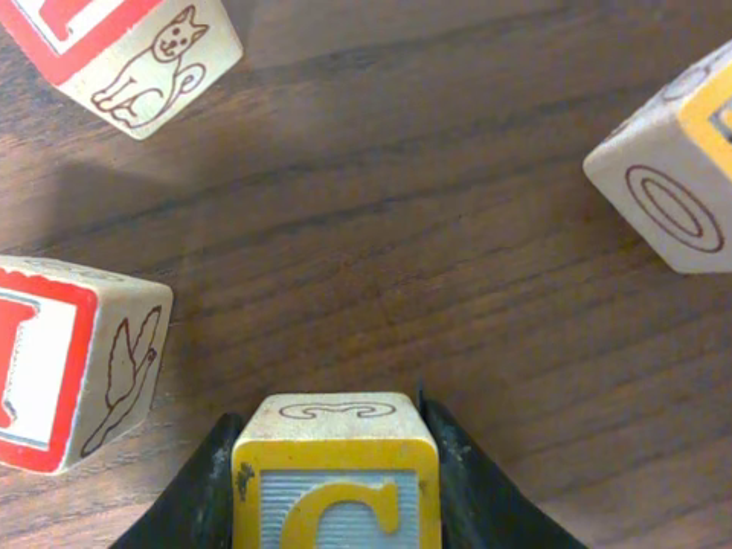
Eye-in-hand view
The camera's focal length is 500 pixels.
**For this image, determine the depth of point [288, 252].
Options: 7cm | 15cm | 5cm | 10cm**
10cm

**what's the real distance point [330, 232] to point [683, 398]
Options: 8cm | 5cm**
8cm

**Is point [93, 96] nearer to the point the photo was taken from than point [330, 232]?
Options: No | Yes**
Yes

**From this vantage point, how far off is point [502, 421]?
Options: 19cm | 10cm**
10cm

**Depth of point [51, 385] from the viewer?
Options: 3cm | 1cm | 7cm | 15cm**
7cm

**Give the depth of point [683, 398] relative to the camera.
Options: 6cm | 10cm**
10cm

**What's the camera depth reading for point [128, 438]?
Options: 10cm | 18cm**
10cm

